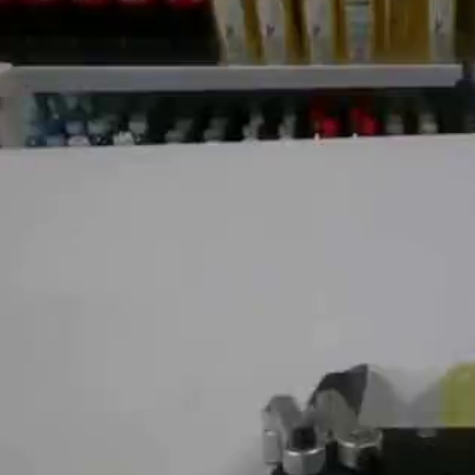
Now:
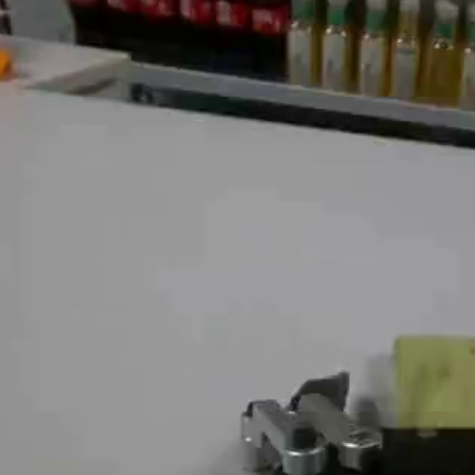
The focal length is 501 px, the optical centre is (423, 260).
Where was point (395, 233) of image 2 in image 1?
[455, 314]
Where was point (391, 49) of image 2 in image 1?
[339, 2]
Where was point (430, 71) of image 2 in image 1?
[390, 23]
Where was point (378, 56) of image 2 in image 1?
[327, 14]
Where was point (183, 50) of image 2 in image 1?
[85, 42]
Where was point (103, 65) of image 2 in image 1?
out of view
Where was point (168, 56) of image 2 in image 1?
[68, 52]
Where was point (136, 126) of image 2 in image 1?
[37, 189]
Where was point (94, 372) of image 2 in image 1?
out of view
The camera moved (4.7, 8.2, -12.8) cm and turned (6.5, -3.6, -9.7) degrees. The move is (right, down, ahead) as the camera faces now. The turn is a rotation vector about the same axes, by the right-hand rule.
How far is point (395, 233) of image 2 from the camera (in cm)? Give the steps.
In image 1: (455, 314)
Lens distortion: small
Corrected for the turn = (455, 314) rotated by (-6.5, 3.6, 9.7) degrees = (473, 380)
Shift in y = 380 − 233 = 147 px
Pixels from centre = 380 − 260 = 120 px
Depth = (focal length × move down − pixels from centre × move ahead) ÷ shift = (501 × 8.2 − 120 × (-12.8)) ÷ 147 = (4108.2 − (-1536)) ÷ 147 = 5644.2 ÷ 147 = 38.4 cm
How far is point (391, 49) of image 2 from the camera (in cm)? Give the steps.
In image 1: (339, 2)
Lens distortion: small
Corrected for the turn = (339, 2) rotated by (-6.5, 3.6, 9.7) degrees = (412, 64)
Shift in x = 412 − 391 = 21 px
Pixels from centre = 412 − 423 = -11 px
Depth = (focal length × move right − pixels from centre × move ahead) ÷ shift = (501 × 4.7 − (-11) × (-12.8)) ÷ 21 = (2354.7 − 140.8) ÷ 21 = 2213.9 ÷ 21 = 105.4 cm
